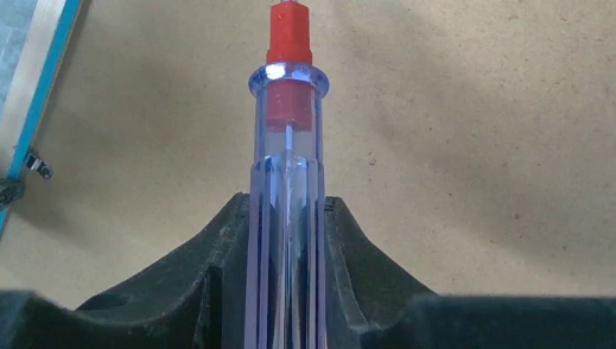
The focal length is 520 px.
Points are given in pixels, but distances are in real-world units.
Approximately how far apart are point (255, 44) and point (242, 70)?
1.3cm

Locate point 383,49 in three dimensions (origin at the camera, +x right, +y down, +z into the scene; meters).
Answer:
(0.031, -0.050, 0.204)

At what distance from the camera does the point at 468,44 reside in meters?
0.194

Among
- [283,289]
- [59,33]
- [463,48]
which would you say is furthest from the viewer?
[59,33]

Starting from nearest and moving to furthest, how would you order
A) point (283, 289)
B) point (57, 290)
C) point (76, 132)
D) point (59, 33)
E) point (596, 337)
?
point (596, 337) → point (283, 289) → point (59, 33) → point (76, 132) → point (57, 290)

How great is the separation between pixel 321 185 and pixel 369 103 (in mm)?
83

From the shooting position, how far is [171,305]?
0.070 metres

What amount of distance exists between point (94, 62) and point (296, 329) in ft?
0.601

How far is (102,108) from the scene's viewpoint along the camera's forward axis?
25.4 cm

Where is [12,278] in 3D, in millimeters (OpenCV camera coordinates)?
(-172, 60, 302)

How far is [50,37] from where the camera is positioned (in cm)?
23.9

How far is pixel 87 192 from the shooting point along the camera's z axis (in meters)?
0.270

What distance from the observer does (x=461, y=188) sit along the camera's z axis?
20.8 cm

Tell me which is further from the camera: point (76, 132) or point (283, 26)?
point (76, 132)

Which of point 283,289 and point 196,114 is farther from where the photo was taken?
point 196,114

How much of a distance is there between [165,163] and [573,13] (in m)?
0.187

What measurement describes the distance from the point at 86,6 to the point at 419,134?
16.8 centimetres

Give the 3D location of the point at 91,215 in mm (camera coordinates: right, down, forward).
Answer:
(-114, 21, 273)

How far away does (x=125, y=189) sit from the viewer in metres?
0.262

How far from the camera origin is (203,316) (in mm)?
71

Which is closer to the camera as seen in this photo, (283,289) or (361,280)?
(361,280)

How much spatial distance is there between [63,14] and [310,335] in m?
0.195

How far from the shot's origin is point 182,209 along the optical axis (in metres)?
0.254
